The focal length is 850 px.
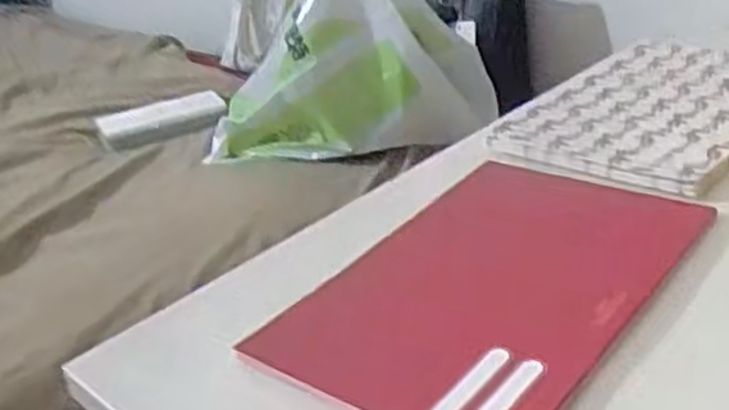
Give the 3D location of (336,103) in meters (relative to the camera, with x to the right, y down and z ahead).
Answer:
(-0.030, -0.110, 0.912)

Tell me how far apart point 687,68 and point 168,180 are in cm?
55.8

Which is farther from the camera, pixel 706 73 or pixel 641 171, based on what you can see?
pixel 706 73

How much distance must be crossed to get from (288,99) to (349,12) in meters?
0.117

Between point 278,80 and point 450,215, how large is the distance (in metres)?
0.397

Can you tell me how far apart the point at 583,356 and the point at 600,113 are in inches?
11.80

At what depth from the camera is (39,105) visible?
133.5 cm

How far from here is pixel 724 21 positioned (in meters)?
0.894

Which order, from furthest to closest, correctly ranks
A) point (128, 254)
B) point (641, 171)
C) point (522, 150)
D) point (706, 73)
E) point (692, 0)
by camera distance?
point (692, 0) → point (128, 254) → point (706, 73) → point (522, 150) → point (641, 171)

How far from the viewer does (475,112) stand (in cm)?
92.6

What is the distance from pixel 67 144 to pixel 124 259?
41.4cm

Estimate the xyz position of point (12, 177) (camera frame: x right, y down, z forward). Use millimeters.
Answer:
(-433, -35, 1066)

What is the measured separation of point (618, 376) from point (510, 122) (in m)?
0.301

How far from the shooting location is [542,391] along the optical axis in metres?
0.413

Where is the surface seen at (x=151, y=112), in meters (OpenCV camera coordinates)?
(-0.288, -0.127, 1.159)

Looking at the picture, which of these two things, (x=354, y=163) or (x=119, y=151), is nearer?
(x=354, y=163)

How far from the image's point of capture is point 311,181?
906mm

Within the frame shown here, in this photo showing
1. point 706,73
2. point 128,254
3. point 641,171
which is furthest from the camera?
point 128,254

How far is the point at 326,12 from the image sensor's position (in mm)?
878

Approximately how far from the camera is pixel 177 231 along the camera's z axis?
2.701ft

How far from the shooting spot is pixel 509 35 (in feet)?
3.428

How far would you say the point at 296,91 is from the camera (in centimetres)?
91.1

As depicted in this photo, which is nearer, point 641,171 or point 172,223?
point 641,171
